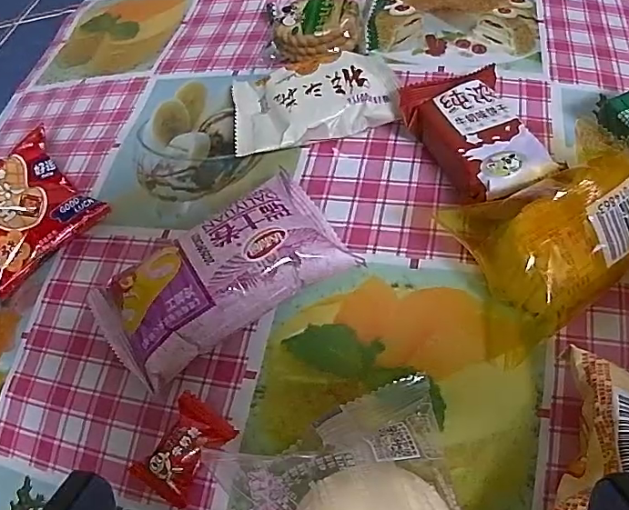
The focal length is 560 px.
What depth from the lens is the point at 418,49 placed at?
12.22 inches

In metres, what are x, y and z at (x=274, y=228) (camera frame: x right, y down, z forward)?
(-0.016, -0.010, 0.217)

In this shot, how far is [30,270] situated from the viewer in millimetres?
267

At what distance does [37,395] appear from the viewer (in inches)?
9.29

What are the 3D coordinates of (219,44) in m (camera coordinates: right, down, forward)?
(-0.064, -0.141, 0.351)

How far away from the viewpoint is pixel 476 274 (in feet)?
0.744

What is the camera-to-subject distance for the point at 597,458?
0.146m

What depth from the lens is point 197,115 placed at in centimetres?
31.4

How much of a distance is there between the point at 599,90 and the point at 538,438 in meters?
0.197

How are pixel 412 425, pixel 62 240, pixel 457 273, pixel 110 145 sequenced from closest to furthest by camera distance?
pixel 412 425
pixel 457 273
pixel 62 240
pixel 110 145

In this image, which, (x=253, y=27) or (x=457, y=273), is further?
(x=253, y=27)

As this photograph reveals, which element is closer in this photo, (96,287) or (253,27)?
(96,287)

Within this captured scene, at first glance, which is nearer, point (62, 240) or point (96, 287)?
point (96, 287)

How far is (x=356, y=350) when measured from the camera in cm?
21.9

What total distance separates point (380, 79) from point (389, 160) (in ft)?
0.149

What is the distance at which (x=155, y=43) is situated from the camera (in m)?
0.369

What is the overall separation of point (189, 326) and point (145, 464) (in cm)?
5.6

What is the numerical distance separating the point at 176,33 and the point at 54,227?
0.596 ft

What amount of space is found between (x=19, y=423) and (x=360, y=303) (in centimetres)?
16.9

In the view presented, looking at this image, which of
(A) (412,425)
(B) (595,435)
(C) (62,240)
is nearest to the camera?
(B) (595,435)

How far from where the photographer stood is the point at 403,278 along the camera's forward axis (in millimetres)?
232

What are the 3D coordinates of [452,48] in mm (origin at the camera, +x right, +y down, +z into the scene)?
(79, -123, 306)

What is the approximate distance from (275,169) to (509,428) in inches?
6.55
